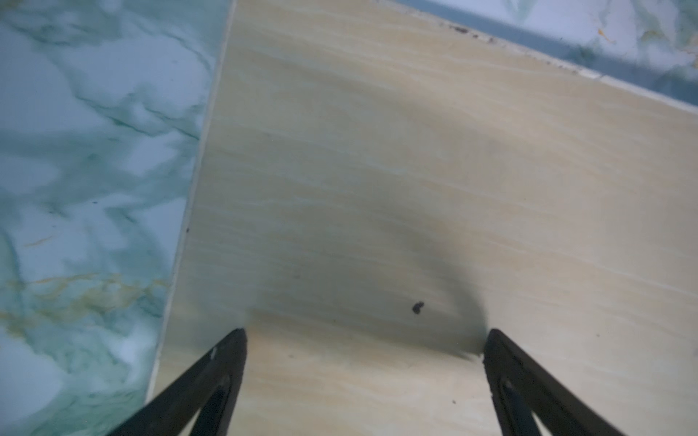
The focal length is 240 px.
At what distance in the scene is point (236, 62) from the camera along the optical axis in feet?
0.310

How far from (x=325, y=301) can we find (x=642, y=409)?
146 mm

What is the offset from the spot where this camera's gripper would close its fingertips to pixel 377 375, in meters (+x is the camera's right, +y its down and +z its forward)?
(0.008, 0.024, 0.019)

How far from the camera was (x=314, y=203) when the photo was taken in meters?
0.105

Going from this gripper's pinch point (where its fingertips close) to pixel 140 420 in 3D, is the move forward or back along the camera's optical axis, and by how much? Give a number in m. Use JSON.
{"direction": "back", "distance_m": 0.039}

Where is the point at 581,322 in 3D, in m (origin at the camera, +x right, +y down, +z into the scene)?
(0.097, 0.049, 0.108)

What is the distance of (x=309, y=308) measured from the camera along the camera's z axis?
0.109m

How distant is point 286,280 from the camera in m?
0.107

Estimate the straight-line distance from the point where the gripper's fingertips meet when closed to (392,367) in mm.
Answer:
31

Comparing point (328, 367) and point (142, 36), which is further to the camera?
point (328, 367)

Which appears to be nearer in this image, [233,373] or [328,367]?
[233,373]

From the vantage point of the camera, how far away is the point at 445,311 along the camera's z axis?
0.109m

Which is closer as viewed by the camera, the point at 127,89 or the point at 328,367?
the point at 127,89

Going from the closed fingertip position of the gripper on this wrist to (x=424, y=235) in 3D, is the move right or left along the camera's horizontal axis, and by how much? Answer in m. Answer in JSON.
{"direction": "right", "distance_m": 0.028}

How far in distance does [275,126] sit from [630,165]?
0.149 metres

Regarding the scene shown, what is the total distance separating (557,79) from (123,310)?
0.656 ft

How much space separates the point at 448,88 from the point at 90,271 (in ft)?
0.516

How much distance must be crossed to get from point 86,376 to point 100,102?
103 millimetres

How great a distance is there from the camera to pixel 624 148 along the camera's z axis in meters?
0.103

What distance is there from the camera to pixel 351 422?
0.117 m

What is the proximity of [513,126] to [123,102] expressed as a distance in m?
0.151

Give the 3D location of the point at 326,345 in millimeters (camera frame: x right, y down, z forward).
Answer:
(-15, 60, 112)

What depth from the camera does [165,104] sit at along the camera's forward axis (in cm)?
9.2

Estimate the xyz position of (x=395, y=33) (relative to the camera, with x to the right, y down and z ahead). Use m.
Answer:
(0.014, -0.064, 0.097)

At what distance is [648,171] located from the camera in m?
0.102
